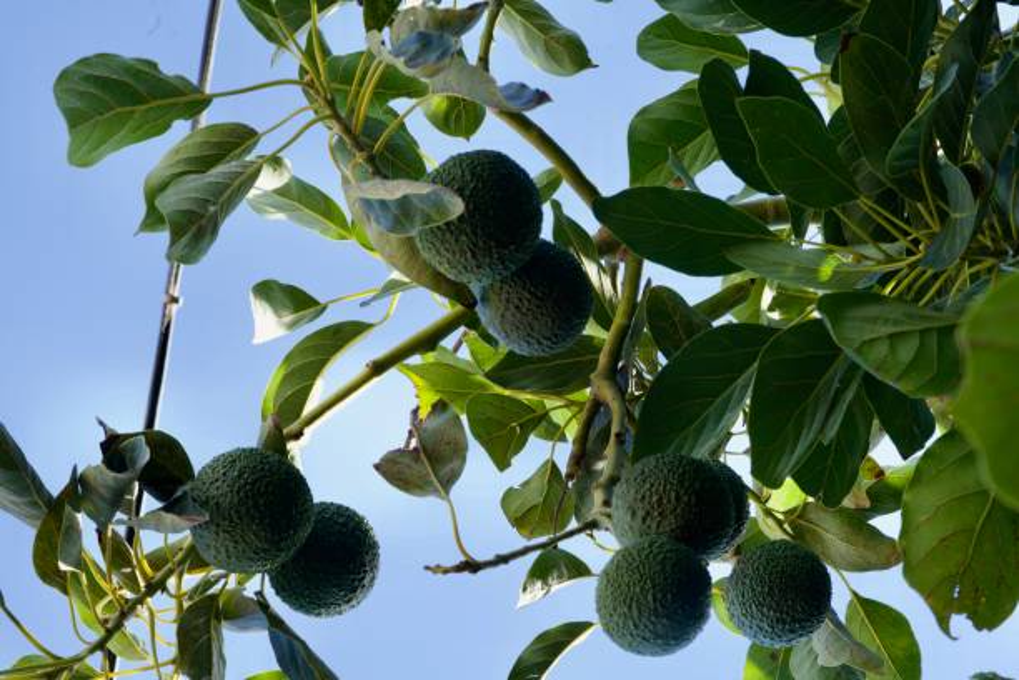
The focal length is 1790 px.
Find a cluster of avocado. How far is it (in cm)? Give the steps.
Position in the image: (680, 557)
Edge pixels: (613, 524), (823, 617)
Apparent size = √((823 - 613)² + (617 - 524)²) = 230 px
Real size ≈ 15.8 cm
Distance = focal length × real size / apparent size = 1790 × 15.8 / 230 = 123.0 cm
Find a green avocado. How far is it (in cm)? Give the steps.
Position in the image: (483, 219)
Edge pixels: (463, 282), (503, 154)
Apparent size = √((503 - 463)² + (282 - 154)²) = 134 px
Real size ≈ 9.5 cm
Distance = focal length × real size / apparent size = 1790 × 9.5 / 134 = 126.9 cm
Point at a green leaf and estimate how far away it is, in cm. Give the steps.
Position in the image: (678, 227)
Edge pixels: (595, 210), (773, 237)
Apparent size = √((773 - 595)² + (237 - 210)²) = 180 px
Real size ≈ 13.1 cm
Distance = focal length × real size / apparent size = 1790 × 13.1 / 180 = 130.3 cm
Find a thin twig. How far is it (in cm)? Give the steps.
Position in the image: (513, 552)
Edge pixels: (427, 570), (598, 525)
Apparent size = √((598 - 427)² + (570 - 525)²) = 177 px
Real size ≈ 12.4 cm
Distance = focal length × real size / apparent size = 1790 × 12.4 / 177 = 125.4 cm
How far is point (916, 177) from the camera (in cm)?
125.6
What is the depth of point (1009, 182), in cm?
120.0
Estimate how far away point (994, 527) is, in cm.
126.2
